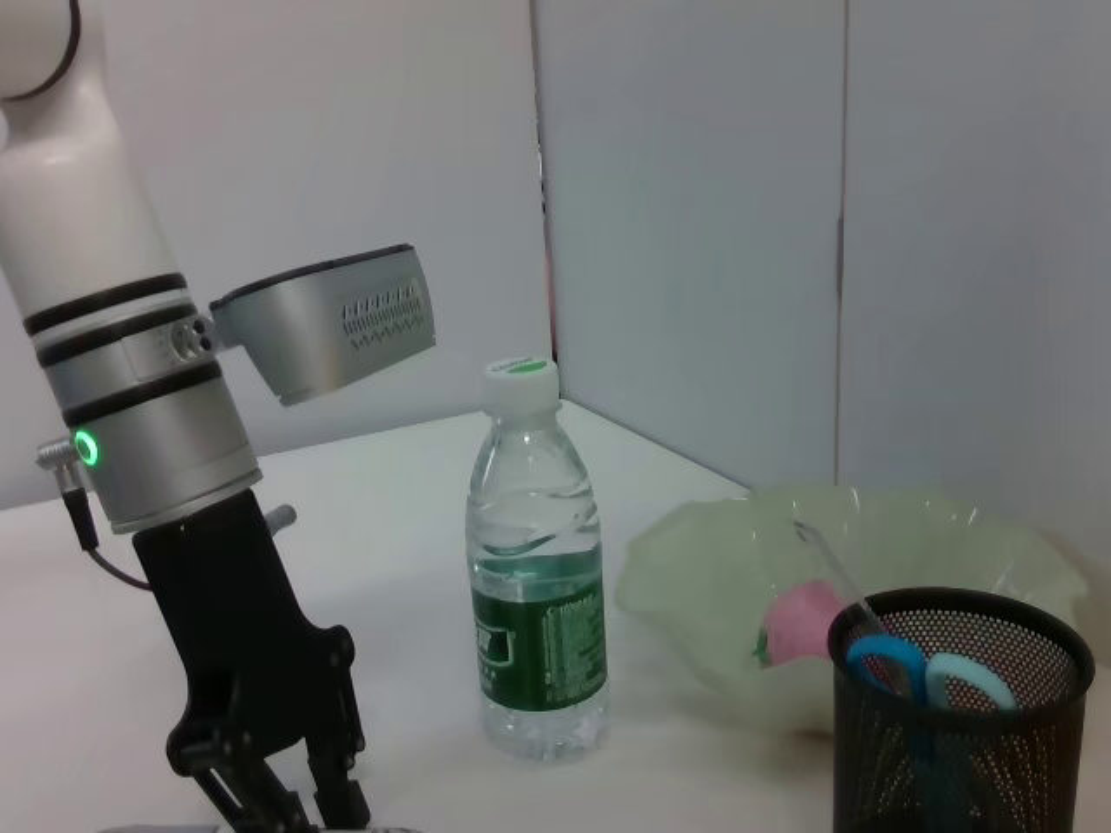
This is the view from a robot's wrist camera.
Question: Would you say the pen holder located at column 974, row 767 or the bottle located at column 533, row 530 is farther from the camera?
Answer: the bottle

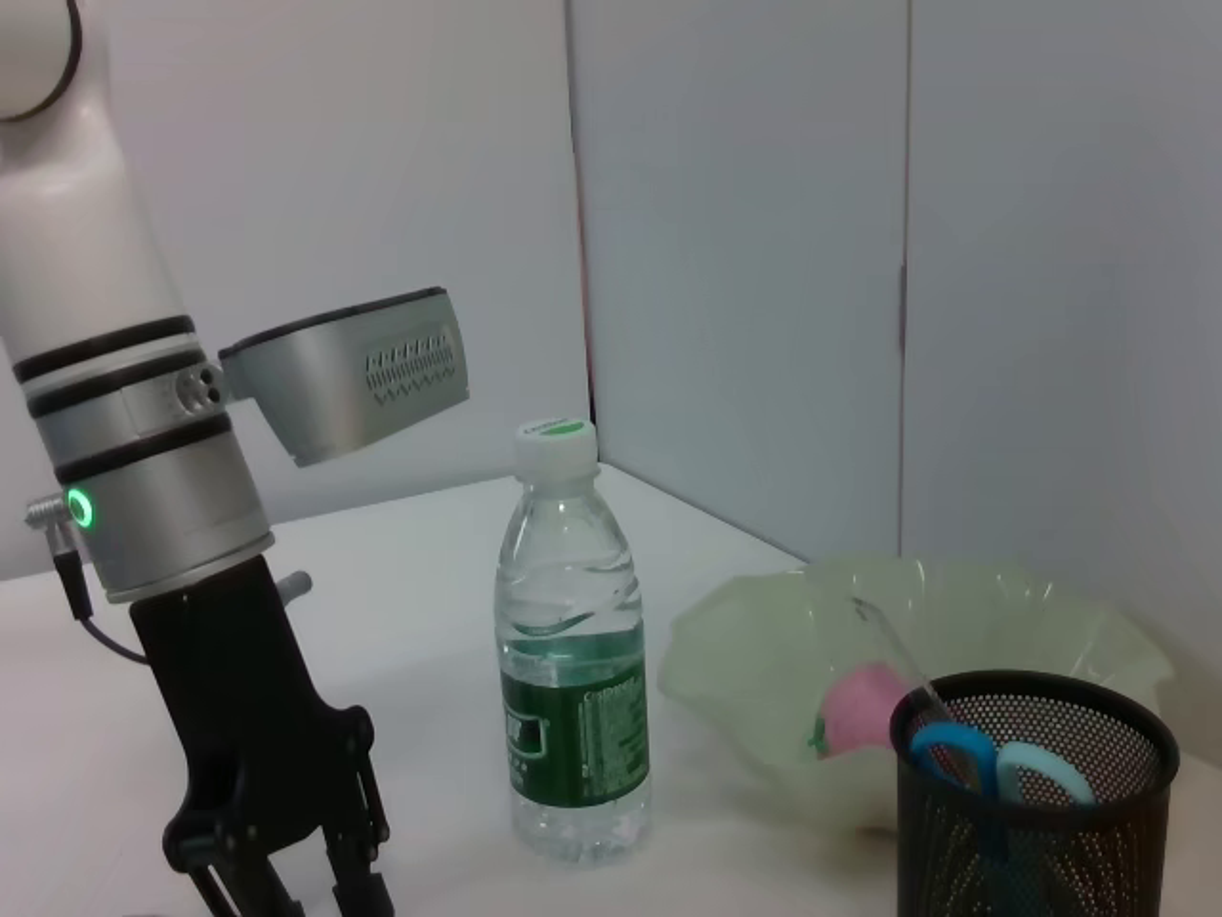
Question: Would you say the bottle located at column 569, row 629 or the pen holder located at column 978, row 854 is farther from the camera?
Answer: the bottle

